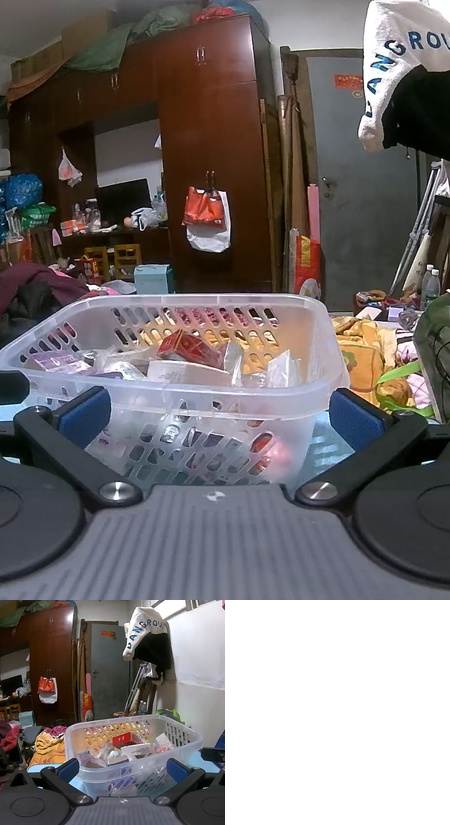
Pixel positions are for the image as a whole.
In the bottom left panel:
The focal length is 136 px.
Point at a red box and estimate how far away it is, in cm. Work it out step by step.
Location: (122, 738)
Edges: (112, 743), (138, 736)
Apparent span = √((138 - 112)² + (743 - 736)²) = 27 px
True span ≈ 7.1 cm
Depth = focal length × true span / apparent span = 136 × 7.1 / 27 = 35.8 cm
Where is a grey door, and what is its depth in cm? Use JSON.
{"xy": [110, 672], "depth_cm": 248.1}
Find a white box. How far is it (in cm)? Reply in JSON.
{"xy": [137, 750], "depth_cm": 30.2}
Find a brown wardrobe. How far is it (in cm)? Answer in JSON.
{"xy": [52, 660], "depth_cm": 183.3}
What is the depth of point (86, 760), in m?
0.209
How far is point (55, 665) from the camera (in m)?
1.883
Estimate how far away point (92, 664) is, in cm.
233.0
